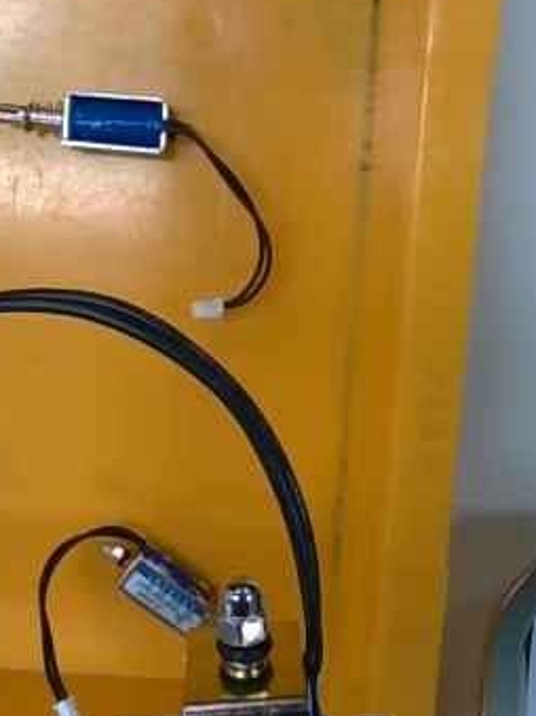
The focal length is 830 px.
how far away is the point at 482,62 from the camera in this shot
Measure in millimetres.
Roughly 184 mm.
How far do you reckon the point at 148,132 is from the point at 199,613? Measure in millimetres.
Roughly 148 mm.
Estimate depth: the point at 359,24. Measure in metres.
Roughly 0.246 m.
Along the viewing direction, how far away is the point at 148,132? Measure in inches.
Roughly 9.3 in.
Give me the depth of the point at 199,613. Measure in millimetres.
Roughly 262 mm.
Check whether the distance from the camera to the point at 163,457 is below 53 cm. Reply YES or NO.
YES.
